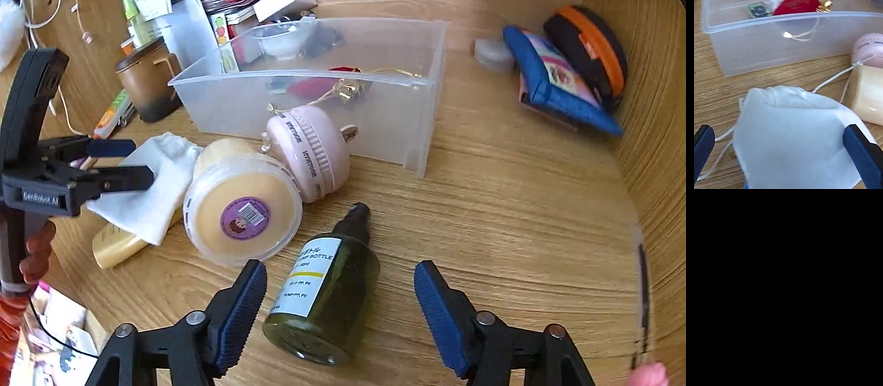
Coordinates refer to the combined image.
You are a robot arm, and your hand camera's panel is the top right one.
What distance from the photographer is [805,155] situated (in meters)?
0.11

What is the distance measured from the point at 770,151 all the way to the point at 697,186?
80mm

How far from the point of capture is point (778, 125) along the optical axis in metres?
0.12

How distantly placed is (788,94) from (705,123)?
0.289 ft

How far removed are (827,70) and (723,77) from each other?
0.403 feet

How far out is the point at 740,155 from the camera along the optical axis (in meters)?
0.11

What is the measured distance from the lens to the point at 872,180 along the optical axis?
0.07m

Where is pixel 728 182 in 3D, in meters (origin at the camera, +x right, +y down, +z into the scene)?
(-0.051, 0.078, 0.125)

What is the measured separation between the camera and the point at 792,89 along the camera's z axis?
0.13 meters

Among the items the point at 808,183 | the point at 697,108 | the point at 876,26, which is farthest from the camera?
the point at 876,26

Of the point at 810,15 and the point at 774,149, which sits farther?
the point at 810,15

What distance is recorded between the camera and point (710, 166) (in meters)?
0.13

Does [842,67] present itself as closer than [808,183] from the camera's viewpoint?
No

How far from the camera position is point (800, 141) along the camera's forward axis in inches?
4.39

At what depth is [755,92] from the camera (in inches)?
4.94

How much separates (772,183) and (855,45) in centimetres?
16.6

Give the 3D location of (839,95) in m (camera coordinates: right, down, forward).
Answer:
(0.058, 0.002, 0.186)

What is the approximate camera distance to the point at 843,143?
110 millimetres

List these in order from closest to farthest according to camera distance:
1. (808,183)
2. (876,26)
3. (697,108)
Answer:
(808,183)
(697,108)
(876,26)

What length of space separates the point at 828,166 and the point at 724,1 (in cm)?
27.2

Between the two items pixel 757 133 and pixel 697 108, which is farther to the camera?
pixel 697 108

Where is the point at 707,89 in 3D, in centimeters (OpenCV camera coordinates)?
(-8.7, -0.4, 16.4)

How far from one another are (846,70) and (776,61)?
3.46 inches
